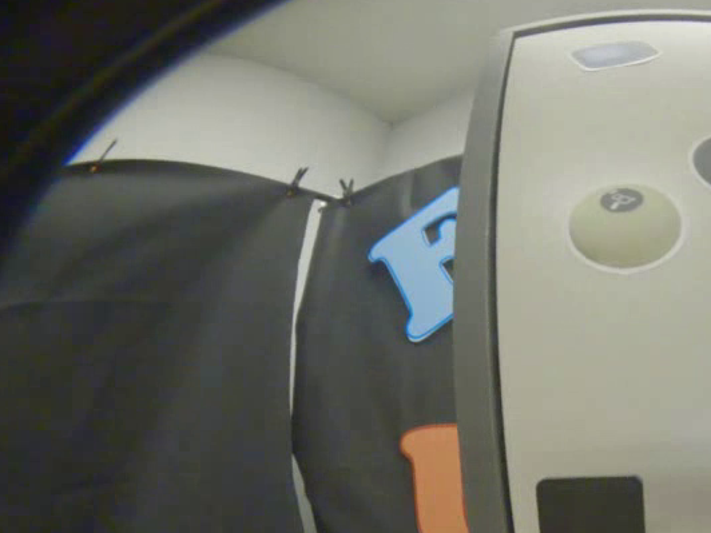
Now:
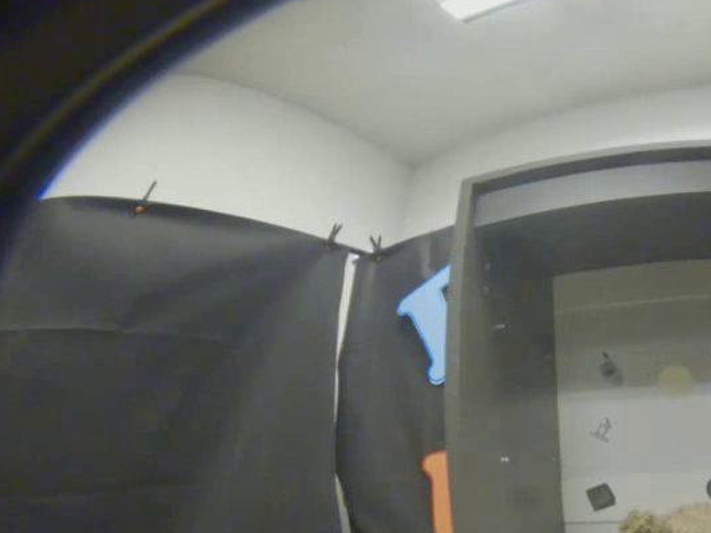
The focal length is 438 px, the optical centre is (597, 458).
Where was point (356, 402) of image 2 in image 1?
[311, 373]
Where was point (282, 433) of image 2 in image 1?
[237, 410]
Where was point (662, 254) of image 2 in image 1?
hidden
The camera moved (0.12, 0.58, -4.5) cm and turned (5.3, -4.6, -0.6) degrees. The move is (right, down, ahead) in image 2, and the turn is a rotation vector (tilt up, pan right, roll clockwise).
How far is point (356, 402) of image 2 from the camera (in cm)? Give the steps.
In image 1: (311, 373)
Lens distortion: too large to triangulate
Depth by eye ≈ 105.0 cm
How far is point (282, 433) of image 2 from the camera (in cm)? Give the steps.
In image 1: (237, 410)
Lens distortion: too large to triangulate
Depth by eye ≈ 89.1 cm
